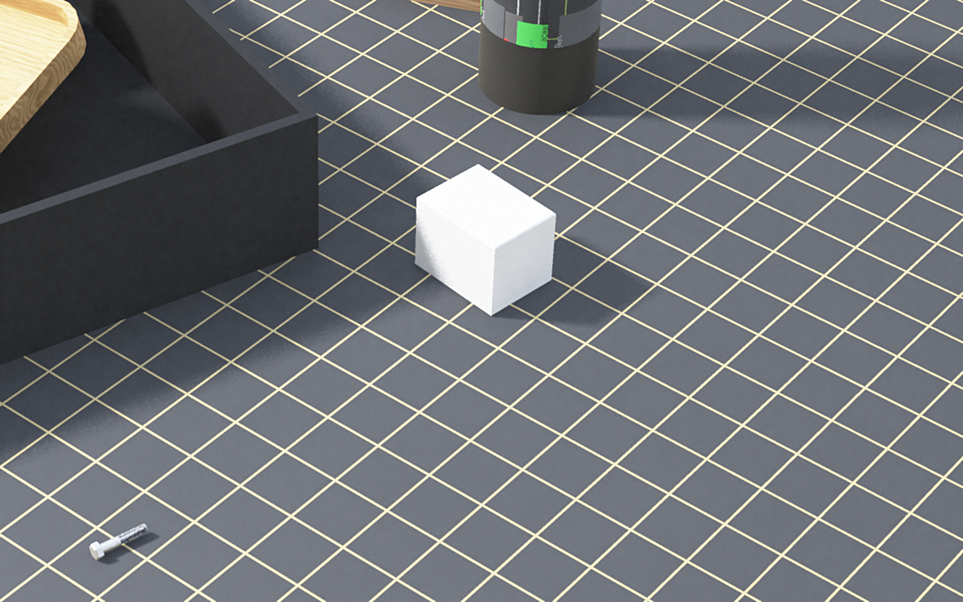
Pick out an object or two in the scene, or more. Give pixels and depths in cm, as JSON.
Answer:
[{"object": "bolt", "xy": [116, 541], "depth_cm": 101.5}]

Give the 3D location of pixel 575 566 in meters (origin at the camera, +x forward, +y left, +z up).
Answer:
(1.021, -0.038, -0.107)

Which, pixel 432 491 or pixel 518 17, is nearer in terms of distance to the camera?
pixel 432 491

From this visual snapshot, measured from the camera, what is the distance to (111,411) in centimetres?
108.1

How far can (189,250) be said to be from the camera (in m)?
1.128

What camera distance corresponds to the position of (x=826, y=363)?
44.27 inches

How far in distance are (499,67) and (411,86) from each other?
0.167 ft

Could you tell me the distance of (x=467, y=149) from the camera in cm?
123.9

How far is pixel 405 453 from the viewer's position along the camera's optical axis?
1068 mm

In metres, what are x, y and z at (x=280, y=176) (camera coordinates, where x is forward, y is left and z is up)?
(1.134, 0.090, 0.056)

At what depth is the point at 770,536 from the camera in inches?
40.88

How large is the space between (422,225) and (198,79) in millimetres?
144

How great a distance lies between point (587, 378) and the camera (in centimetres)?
111.0

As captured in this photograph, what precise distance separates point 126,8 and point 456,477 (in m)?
0.342

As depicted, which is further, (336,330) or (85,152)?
(85,152)

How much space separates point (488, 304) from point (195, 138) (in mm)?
189

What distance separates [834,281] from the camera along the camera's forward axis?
117.0 cm
